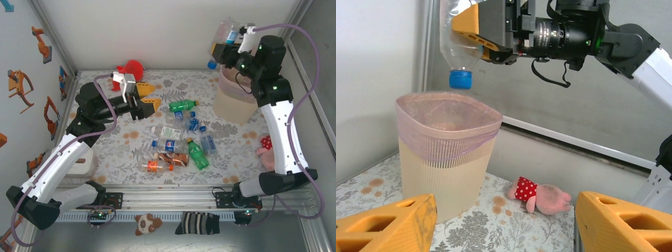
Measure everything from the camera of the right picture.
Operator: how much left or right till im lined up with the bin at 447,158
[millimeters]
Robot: Left: 131 mm.
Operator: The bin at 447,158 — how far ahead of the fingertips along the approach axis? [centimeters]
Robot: 32.5 cm.
